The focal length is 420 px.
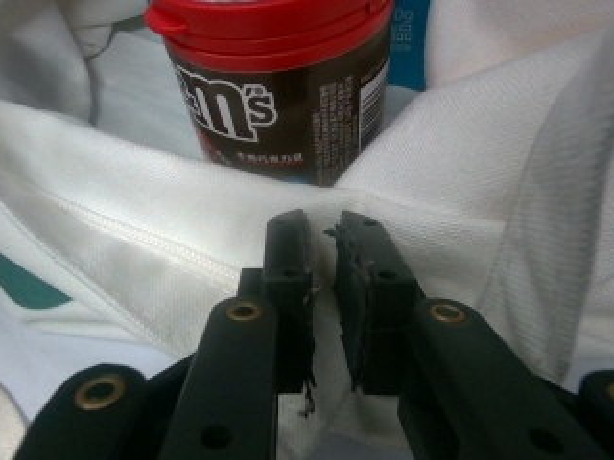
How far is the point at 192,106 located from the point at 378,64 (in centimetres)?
5.2

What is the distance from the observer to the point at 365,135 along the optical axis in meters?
0.12

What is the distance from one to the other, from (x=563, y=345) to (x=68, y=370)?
0.412 ft

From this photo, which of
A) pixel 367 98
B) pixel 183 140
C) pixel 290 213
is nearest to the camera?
pixel 290 213

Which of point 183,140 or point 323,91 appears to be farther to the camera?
point 183,140

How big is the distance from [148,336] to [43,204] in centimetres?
5.4

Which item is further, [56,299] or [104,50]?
[104,50]

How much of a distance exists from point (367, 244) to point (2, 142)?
0.380 feet

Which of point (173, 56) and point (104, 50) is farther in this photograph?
point (104, 50)

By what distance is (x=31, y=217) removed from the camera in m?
0.11

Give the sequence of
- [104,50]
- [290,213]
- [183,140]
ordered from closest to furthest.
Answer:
[290,213] → [183,140] → [104,50]

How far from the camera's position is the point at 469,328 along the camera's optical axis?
66mm

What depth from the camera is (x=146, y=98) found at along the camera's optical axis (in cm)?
19.5

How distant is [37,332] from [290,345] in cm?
9.6

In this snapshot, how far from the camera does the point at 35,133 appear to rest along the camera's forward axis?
12.0cm

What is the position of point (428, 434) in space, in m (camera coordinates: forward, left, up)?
(0.066, -0.019, -0.032)

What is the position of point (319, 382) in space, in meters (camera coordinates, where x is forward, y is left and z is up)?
(0.092, -0.003, -0.034)

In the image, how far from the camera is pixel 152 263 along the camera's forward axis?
0.11m

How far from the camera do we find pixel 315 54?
0.10m

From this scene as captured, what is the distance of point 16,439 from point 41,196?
0.07 meters

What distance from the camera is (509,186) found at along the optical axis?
0.10 metres

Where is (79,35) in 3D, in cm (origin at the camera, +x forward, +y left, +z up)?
(21.5, 12.2, 10.5)

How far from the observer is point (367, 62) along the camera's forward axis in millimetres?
106
